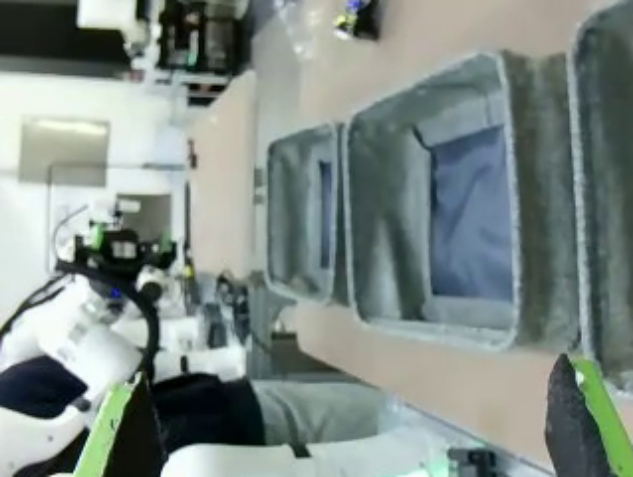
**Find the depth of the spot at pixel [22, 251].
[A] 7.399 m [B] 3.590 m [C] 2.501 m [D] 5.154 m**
D

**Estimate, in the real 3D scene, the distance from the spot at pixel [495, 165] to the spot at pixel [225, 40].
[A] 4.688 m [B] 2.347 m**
A

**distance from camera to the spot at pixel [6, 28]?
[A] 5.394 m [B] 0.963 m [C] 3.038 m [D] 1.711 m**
A

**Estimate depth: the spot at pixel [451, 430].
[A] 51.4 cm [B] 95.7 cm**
B

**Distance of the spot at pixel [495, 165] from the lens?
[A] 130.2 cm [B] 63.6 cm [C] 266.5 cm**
B

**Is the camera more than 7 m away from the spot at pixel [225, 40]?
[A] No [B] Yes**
A

